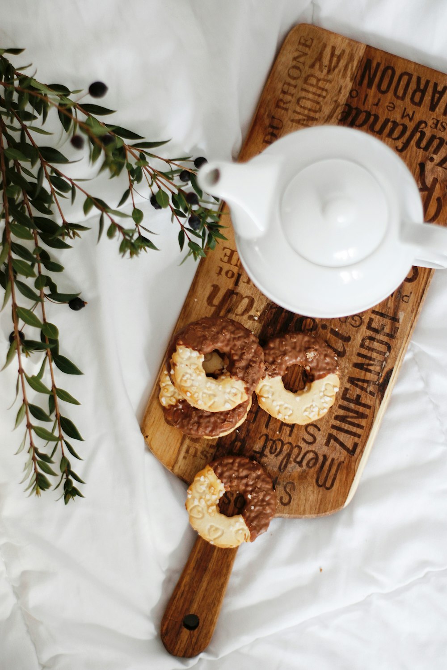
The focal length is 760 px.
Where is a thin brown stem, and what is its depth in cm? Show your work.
Location: (44, 321)
Edges: (17, 163), (68, 474)
Size in pixels = √((68 − 17)² + (474 − 163)²) = 315 px
Actual size ≈ 21.8 cm
Depth = focal length × actual size / size in pixels = 760 × 21.8 / 315 = 52.6 cm
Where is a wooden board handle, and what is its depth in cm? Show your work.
Location: (197, 600)
Edges: (177, 655), (216, 547)
Size in pixels = √((216 − 177)² + (655 − 547)²) = 115 px
Actual size ≈ 9.0 cm
Depth = focal length × actual size / size in pixels = 760 × 9.0 / 115 = 59.5 cm
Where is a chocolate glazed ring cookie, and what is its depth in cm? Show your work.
Location: (226, 380)
Edges: (167, 355), (263, 372)
Size in pixels = √((263 − 167)² + (372 − 355)²) = 97 px
Actual size ≈ 7.4 cm
Depth = focal length × actual size / size in pixels = 760 × 7.4 / 97 = 58.0 cm
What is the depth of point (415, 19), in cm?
60.9
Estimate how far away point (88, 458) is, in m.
0.602
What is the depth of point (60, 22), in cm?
56.5
